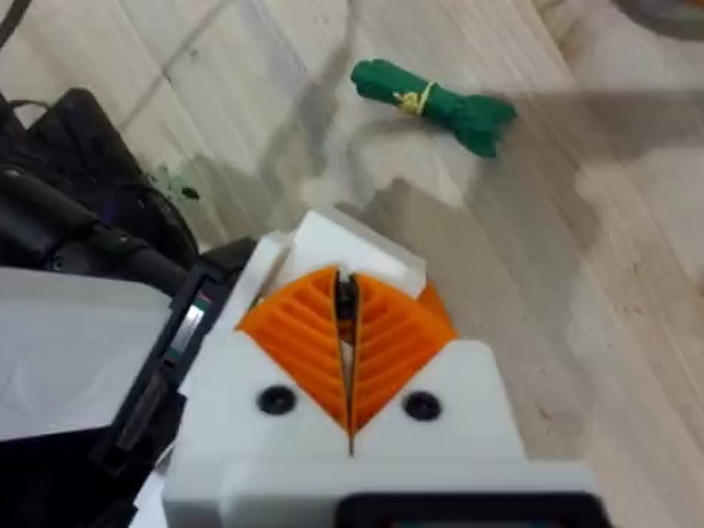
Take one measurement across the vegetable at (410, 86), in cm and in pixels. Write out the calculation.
True span ≈ 9.7 cm
Opposite edges: (361, 61), (502, 133)
Apparent span = √((502 - 361)² + (133 - 61)²) = 158 px
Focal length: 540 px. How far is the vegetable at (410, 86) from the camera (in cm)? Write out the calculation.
Depth = focal length × true span / apparent span = 540 × 9.7 / 158 = 33.2 cm
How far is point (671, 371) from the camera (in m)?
0.345
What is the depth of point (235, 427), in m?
0.114
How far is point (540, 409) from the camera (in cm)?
37.4
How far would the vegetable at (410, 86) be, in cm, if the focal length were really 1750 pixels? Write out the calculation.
Depth = focal length × true span / apparent span = 1750 × 9.7 / 158 = 107.4 cm
